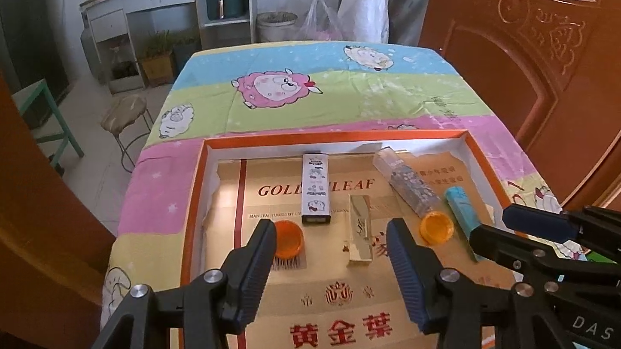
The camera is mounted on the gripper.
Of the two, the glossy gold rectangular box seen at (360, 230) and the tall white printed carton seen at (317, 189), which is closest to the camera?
The glossy gold rectangular box is in front.
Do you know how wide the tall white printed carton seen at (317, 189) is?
Close to 25 millimeters.
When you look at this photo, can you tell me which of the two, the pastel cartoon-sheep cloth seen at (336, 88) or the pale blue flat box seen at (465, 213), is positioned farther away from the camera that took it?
My answer is the pastel cartoon-sheep cloth.
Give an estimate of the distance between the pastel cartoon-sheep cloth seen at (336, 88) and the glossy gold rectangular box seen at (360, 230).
roughly 240 millimeters
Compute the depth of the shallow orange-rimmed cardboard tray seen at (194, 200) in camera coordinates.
The depth is 201 millimeters.
